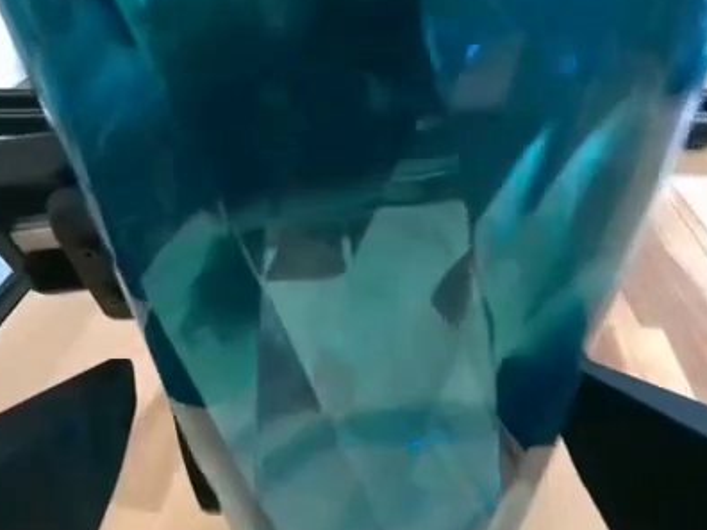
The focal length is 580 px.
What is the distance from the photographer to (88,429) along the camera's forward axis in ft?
0.271

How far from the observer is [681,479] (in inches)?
3.14

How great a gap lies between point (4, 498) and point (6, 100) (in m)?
0.618

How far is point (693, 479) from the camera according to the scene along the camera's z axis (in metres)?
0.078

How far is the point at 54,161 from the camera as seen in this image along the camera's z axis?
13.3 cm

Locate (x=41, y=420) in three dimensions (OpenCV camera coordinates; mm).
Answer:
(-42, 21, 73)

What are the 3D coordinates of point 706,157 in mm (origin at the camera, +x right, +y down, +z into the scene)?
(273, -83, 480)

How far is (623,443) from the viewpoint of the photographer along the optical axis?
3.55 inches

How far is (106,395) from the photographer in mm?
89

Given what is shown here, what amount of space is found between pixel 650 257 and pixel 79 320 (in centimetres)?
34.1

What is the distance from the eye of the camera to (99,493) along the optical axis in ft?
0.284

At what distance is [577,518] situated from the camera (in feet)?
0.743

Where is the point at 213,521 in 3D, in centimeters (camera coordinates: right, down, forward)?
(-5.5, 10.1, 22.0)

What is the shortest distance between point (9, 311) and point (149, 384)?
113 mm

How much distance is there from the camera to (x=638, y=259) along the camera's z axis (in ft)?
1.208

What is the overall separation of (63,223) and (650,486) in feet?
0.434
